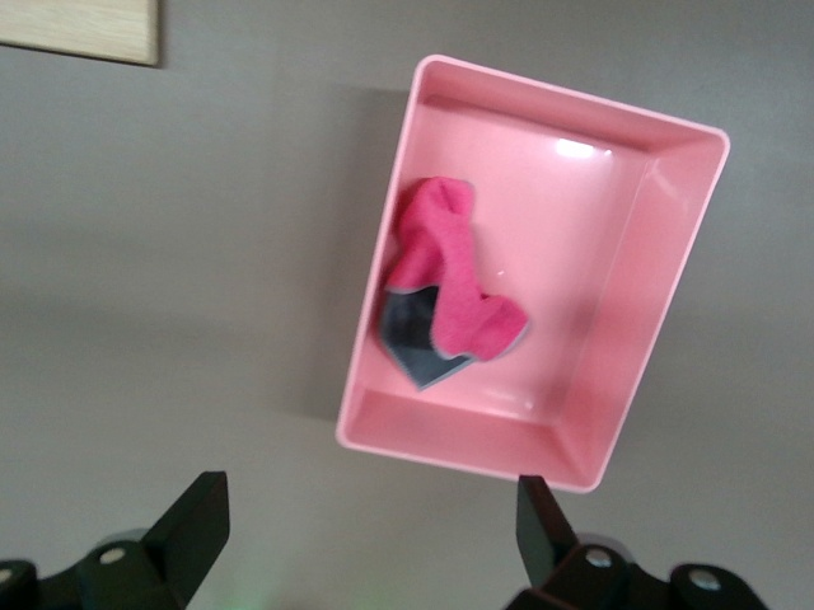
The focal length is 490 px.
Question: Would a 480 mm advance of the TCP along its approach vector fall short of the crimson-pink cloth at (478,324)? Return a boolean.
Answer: false

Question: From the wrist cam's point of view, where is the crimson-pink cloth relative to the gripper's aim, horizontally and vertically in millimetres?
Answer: Slide 78 mm to the right and 9 mm up.

